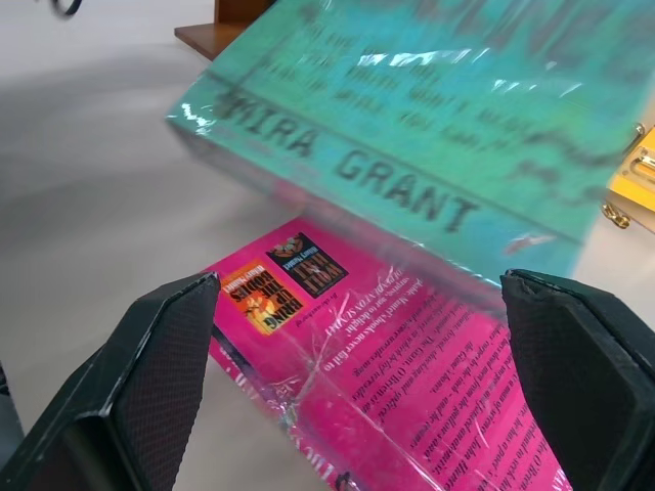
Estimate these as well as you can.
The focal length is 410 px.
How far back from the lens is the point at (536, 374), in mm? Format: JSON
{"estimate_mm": 82}
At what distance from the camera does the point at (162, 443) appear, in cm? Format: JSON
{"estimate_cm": 6.8}
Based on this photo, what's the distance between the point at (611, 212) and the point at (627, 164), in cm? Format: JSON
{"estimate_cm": 5.5}
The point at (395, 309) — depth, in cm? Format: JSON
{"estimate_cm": 22.3}
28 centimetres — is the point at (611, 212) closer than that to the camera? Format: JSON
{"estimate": false}
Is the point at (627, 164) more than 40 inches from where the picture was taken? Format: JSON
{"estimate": false}
